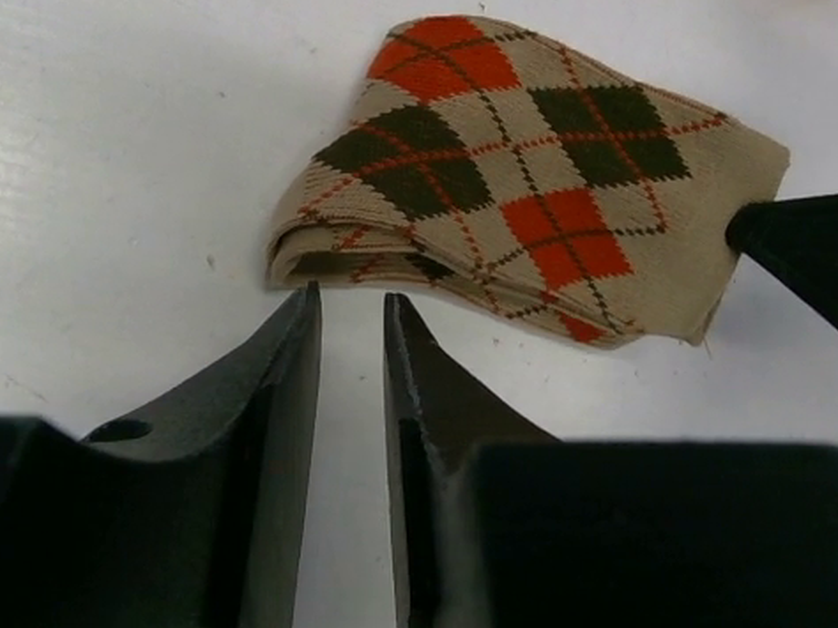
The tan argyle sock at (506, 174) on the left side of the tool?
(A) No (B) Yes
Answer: (A)
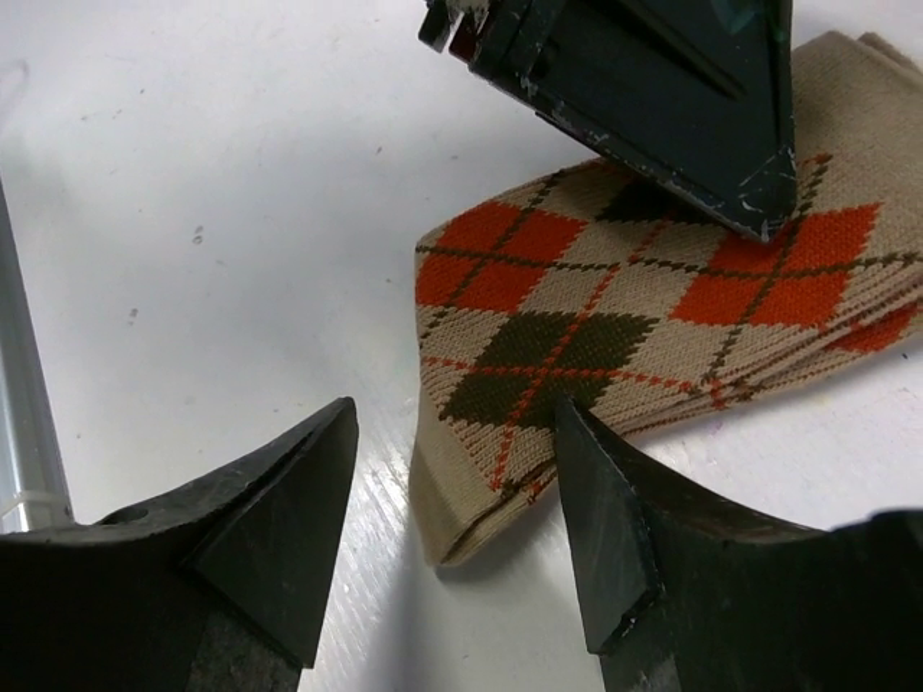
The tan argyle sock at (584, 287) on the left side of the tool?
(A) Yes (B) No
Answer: (B)
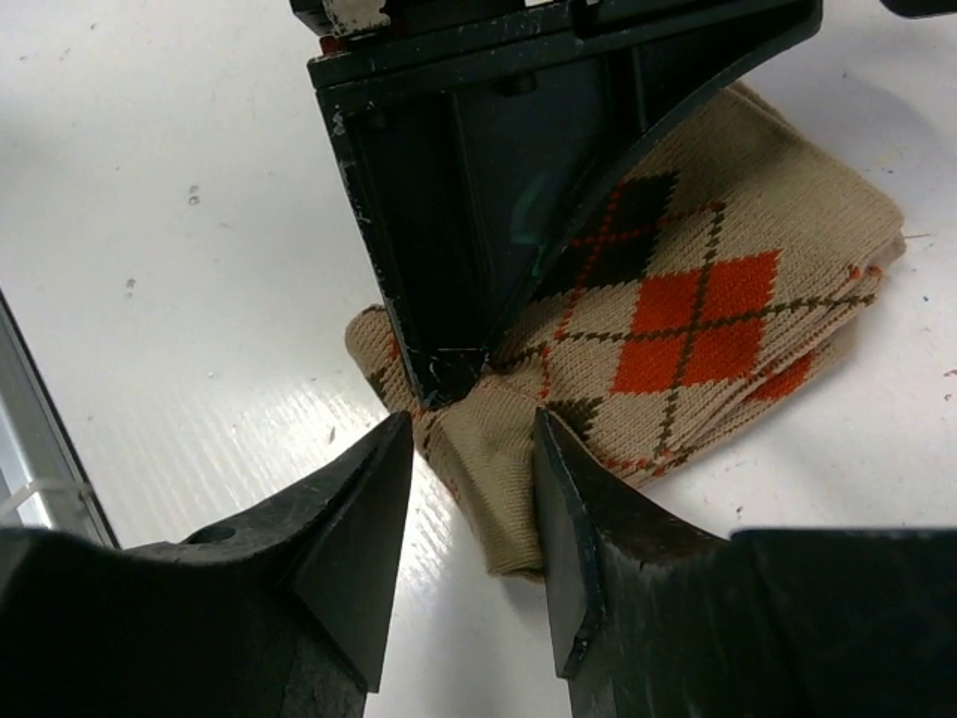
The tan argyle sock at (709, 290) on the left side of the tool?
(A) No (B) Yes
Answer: (A)
